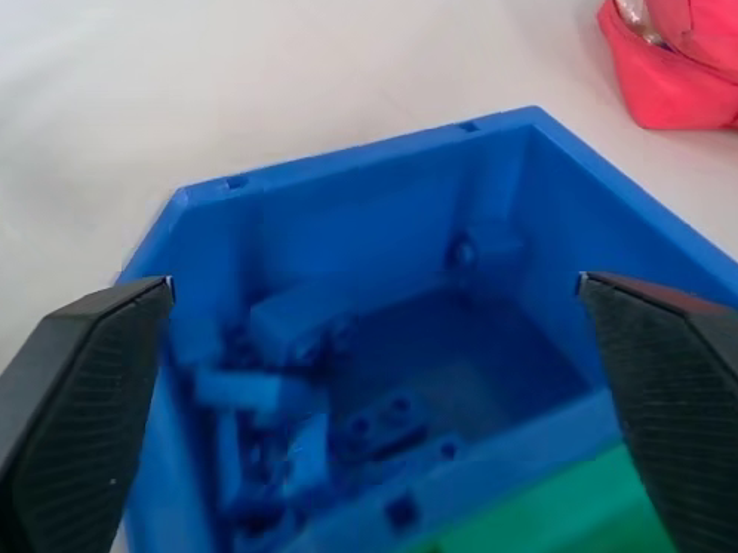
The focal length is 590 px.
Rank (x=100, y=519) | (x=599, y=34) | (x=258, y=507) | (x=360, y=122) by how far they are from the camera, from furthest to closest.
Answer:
(x=599, y=34), (x=360, y=122), (x=258, y=507), (x=100, y=519)

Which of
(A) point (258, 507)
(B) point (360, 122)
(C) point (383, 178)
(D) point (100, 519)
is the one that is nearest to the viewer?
(D) point (100, 519)

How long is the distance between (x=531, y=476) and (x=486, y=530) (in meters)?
0.01

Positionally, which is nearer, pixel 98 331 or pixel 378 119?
pixel 98 331

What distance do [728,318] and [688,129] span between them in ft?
1.15

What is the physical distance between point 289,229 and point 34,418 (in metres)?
0.15

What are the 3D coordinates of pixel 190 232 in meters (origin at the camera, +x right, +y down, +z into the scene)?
(-0.056, -0.014, 0.183)

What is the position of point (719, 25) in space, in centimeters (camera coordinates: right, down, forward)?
(20.3, -14.5, 33.4)

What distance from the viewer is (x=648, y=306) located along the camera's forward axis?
83mm

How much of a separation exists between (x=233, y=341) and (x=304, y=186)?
0.194ft

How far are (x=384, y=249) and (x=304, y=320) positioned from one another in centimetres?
4.3

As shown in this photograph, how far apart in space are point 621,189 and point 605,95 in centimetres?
24.7

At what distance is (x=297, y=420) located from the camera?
0.18 metres

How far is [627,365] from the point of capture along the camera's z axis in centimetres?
8.9

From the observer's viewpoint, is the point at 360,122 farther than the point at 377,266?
Yes

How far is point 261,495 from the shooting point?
16.5 centimetres

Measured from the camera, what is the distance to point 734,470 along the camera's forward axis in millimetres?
66

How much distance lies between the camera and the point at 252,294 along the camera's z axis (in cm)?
21.1

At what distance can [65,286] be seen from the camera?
25.2 centimetres

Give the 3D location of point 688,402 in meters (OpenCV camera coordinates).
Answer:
(0.039, 0.016, 0.074)

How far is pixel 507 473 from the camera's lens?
0.405ft

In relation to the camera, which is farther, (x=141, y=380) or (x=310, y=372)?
(x=310, y=372)

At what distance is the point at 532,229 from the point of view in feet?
0.76
